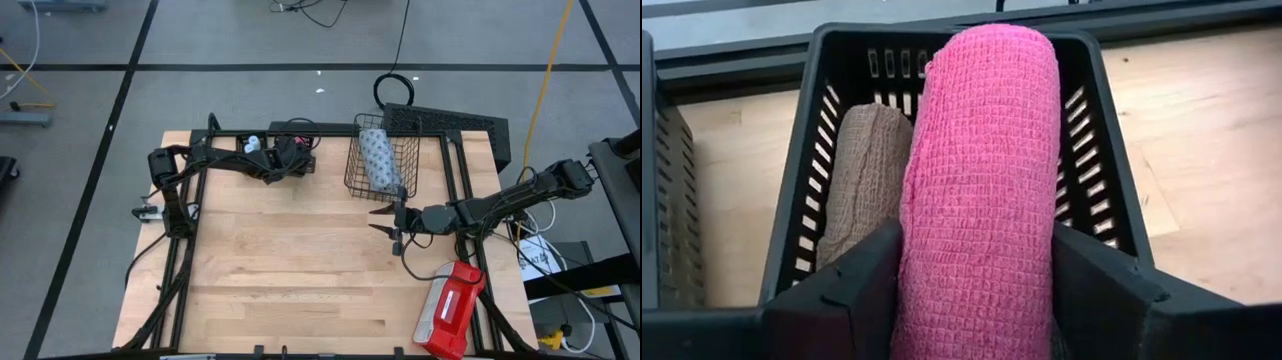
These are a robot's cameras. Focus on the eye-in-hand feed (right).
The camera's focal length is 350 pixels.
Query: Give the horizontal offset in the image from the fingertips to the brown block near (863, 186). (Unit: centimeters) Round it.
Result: About 3 centimeters to the left, I think.
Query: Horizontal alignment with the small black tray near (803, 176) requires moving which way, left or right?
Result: Should be left.
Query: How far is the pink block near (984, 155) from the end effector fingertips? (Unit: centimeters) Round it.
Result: 3 centimeters from the fingertips.
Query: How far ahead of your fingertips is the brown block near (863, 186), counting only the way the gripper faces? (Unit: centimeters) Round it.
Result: Around 1 centimeter to go.
